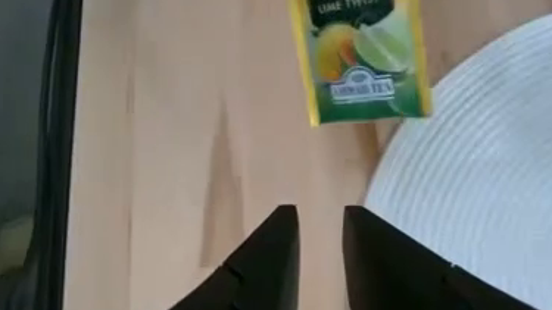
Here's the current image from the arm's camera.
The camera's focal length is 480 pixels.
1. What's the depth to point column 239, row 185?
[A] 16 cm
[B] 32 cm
B
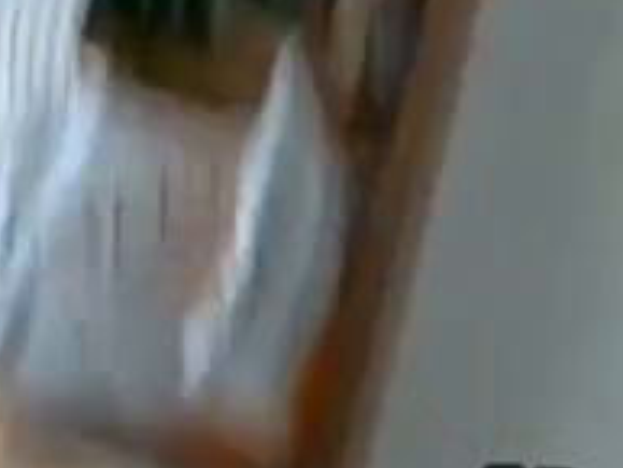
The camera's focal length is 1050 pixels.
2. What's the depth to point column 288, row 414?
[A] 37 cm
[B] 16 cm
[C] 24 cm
C
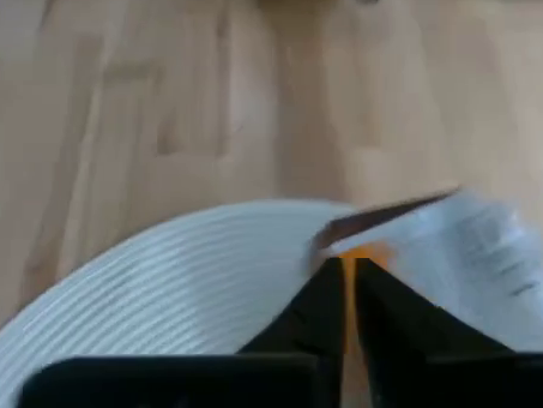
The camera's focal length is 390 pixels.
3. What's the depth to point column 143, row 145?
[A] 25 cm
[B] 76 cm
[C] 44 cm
A
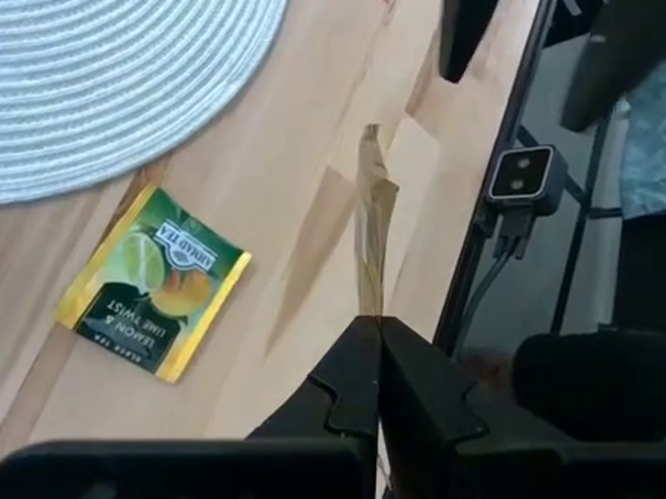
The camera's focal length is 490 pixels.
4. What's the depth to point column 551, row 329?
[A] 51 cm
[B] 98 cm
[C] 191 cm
C
